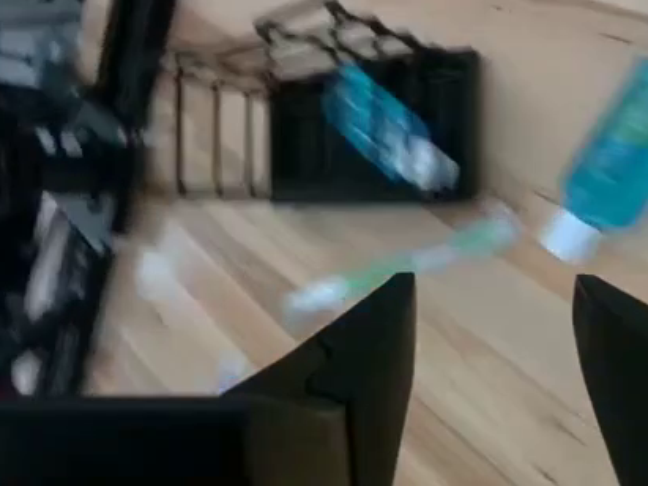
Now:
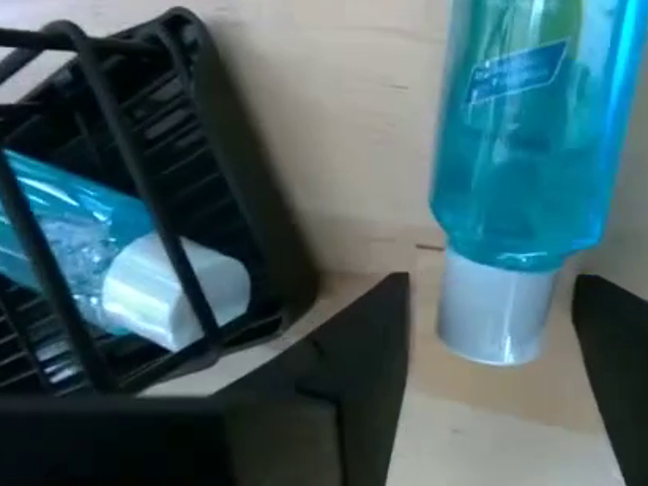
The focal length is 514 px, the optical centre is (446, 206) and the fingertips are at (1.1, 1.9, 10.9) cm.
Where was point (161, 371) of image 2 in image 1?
[406, 199]
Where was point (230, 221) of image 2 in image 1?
[455, 144]
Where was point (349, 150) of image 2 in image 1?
[520, 135]
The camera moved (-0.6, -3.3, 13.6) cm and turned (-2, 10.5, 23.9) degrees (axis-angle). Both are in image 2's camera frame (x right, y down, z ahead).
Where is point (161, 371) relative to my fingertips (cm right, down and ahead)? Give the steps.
Match in image 1: (406, 199)
Lens distortion: small
Corrected for the turn = (406, 199) rotated by (2, -10.5, -23.9) degrees = (308, 218)
Parallax in y = 218 − 371 = -153 px
Pixels from centre = 218 − 206 = 12 px
Depth = (focal length × move down − pixels from centre × move ahead) ÷ parallax = (514 × (-3.3) − 12 × 13.6) ÷ (-153) = (-1696.2 − 163.2) ÷ (-153) = -1859.4 ÷ (-153) = 12.2 cm
Right of the camera = (x − centre x) × depth ÷ focal length = (161 − 446) × 12.2 ÷ 514 = -6.8 cm
Down from the camera = (y − centre y) × depth ÷ focal length = (371 − 206) × 12.2 ÷ 514 = 3.9 cm
From the fingertips = (right, down, depth) − fingertips = (-6.8, 3.9, 12.2) − (1.1, 1.9, 10.9) = (-7.9, 2.0, 1.3) cm
Would closing now pinch that exact spot? no
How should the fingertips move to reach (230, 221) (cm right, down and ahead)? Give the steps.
Match in image 1: (455, 144)
Lens distortion: small
Corrected for the turn = (455, 144) rotated by (2, -10.5, -23.9) degrees = (332, 146)
Parallax in x = 332 − 230 = 102 px
Pixels from centre = 332 − 446 = -114 px
Depth = (focal length × move right − pixels from centre × move ahead) ÷ parallax = (514 × (-0.6) − (-114) × 13.6) ÷ 102 = (-308.4 − (-1550.4)) ÷ 102 = 1242 ÷ 102 = 12.2 cm
Right of the camera = (x − centre x) × depth ÷ focal length = (230 − 446) × 12.2 ÷ 514 = -5.1 cm
Down from the camera = (y − centre y) × depth ÷ focal length = (221 − 206) × 12.2 ÷ 514 = 0.4 cm
From the fingertips = (right, down, depth) − fingertips = (-5.1, 0.4, 12.2) − (1.1, 1.9, 10.9) = (-6.2, -1.5, 1.3) cm
Would closing now pinch that exact spot? no
